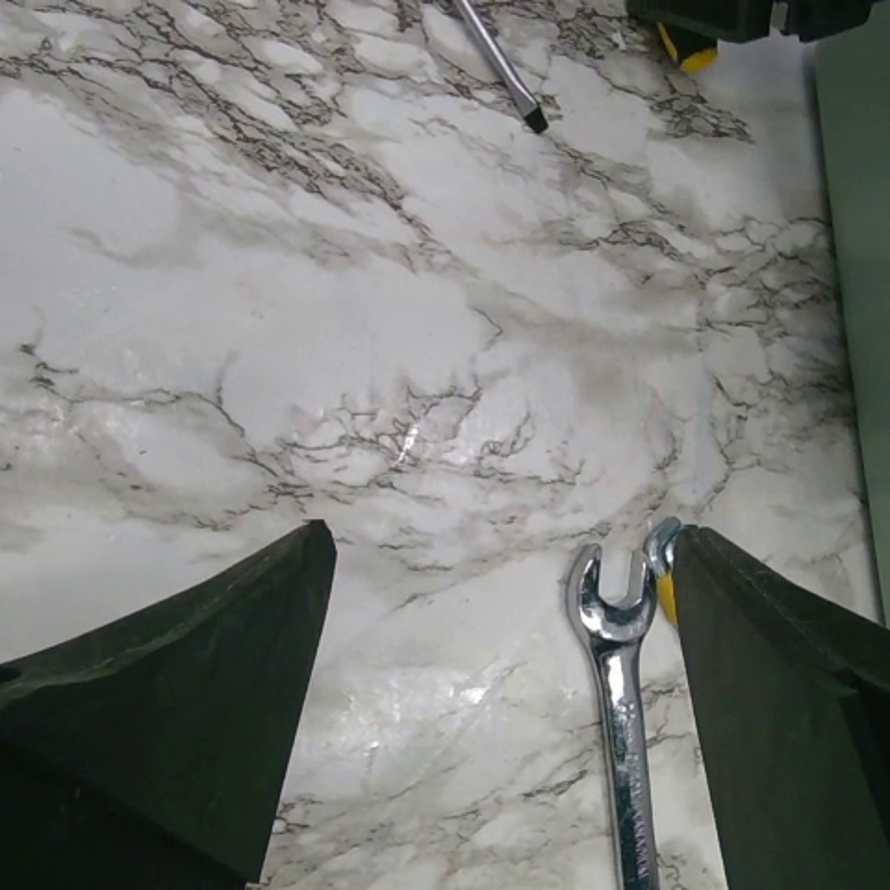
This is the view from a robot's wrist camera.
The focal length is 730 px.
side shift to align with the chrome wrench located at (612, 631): Right by 3.8 cm.
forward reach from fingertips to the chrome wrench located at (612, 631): 5.5 cm.
